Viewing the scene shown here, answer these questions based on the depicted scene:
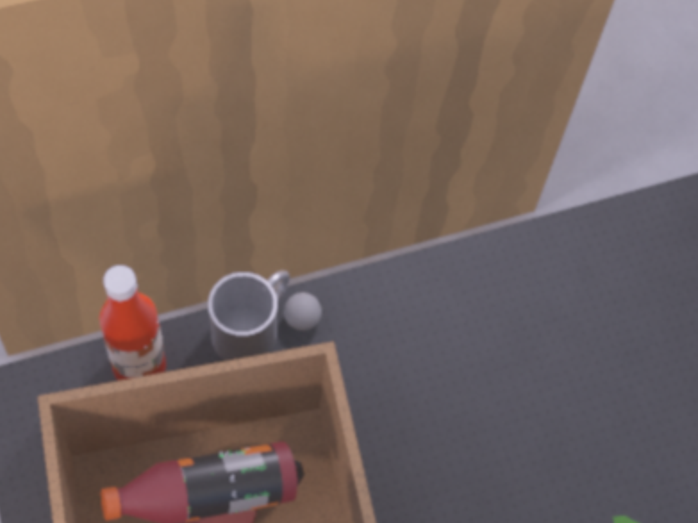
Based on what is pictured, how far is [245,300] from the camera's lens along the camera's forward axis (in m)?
1.536

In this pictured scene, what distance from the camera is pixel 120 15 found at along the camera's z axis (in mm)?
1553

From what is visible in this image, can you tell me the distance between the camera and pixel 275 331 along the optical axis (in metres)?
1.512

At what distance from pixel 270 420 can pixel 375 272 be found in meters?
0.224

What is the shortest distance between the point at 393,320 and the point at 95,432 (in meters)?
0.371

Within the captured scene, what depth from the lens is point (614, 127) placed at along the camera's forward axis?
2.545 meters

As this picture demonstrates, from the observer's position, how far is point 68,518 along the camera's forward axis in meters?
1.310

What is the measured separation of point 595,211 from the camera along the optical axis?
1642 millimetres

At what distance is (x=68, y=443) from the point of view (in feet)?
4.686

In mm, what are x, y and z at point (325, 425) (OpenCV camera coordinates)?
(-26, 181, 1475)

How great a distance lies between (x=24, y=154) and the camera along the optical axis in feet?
5.726

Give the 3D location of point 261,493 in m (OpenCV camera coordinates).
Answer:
(-0.087, 0.230, 1.326)
